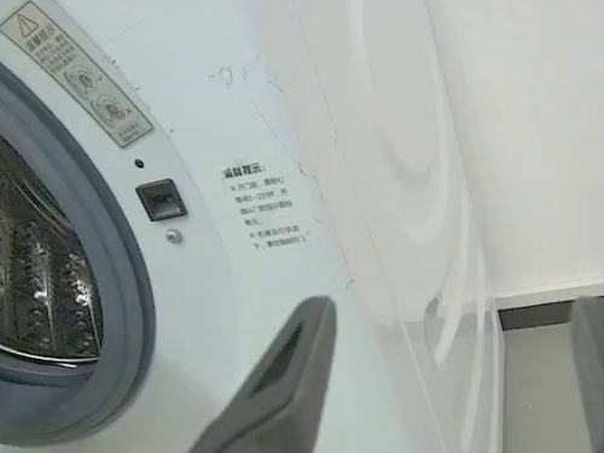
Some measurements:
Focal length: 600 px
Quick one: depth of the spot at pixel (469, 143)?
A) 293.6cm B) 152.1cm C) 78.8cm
C
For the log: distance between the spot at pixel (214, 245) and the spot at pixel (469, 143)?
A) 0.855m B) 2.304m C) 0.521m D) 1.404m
C
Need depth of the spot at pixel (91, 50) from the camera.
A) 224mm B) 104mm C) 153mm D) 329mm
D
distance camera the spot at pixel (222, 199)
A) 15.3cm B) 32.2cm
B
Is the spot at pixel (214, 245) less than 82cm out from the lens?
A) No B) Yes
B
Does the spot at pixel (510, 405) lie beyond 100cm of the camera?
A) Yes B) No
B
